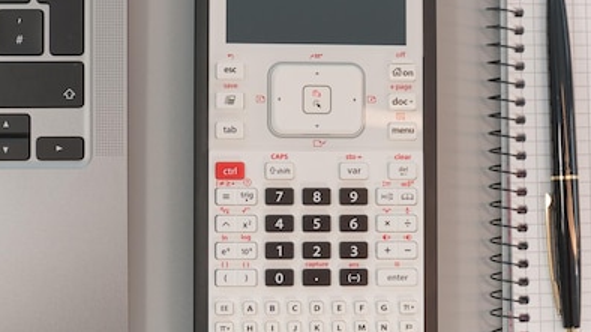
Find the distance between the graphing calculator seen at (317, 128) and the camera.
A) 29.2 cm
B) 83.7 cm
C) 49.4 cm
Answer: C
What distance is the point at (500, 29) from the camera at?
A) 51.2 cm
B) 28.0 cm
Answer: A
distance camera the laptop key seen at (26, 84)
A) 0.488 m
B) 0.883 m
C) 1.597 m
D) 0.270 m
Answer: A
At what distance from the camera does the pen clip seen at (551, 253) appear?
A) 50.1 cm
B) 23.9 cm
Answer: A
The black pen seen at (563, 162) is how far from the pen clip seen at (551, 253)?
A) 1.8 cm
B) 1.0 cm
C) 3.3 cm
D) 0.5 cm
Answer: C
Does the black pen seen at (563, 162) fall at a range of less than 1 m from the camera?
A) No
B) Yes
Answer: B
